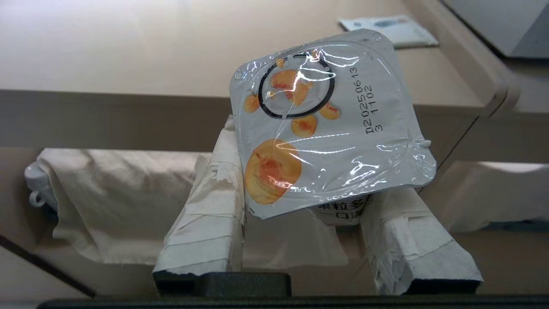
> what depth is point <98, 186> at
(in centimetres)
Approximately 62.8 centimetres.
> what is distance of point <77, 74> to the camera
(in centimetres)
I'd estimate 31.1 centimetres.
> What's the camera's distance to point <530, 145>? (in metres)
Roughly 0.359 metres.
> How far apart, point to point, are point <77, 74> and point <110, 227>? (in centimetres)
I'd say 48.4 centimetres.
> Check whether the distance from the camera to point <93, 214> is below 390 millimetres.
No.
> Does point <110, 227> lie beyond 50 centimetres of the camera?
Yes.
